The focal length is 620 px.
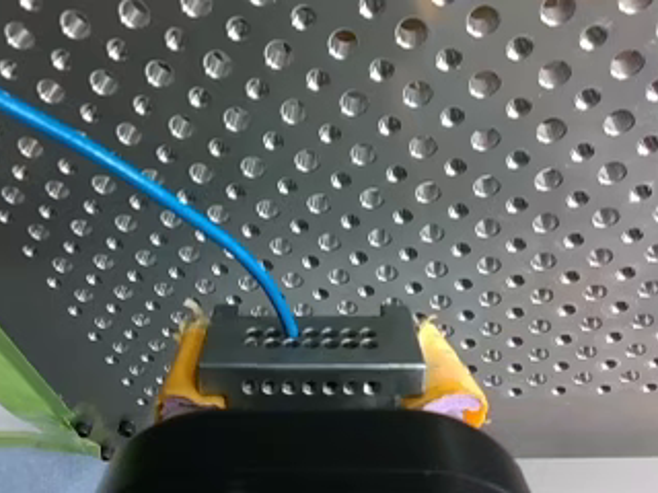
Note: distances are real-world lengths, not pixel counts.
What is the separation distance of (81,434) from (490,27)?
1.098ft

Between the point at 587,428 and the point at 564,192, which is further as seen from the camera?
the point at 587,428

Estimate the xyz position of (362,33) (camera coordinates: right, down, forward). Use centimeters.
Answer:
(1.0, -6.3, 18.6)

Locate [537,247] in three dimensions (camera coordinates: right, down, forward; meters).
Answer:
(0.079, 0.000, 0.240)

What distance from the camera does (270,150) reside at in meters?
0.218

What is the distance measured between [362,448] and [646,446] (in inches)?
12.35

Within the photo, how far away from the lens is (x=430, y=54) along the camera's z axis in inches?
7.45

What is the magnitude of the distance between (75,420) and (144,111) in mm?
237

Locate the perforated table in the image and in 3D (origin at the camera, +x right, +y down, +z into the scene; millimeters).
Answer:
[529,185], at (70, -21, 221)

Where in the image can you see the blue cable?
(99, 159)

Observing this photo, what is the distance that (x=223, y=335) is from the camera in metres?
0.121

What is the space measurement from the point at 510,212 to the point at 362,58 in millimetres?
81

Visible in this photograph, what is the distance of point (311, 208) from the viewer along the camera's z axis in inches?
9.32

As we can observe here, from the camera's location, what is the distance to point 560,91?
195 mm

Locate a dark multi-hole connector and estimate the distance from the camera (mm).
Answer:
[311, 350], 117 mm

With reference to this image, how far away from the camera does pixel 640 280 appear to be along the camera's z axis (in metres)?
0.248

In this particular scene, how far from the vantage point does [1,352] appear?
12.71 inches

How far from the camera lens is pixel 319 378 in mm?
113

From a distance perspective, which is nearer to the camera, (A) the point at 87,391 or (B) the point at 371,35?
(B) the point at 371,35

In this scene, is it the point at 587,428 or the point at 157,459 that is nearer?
the point at 157,459
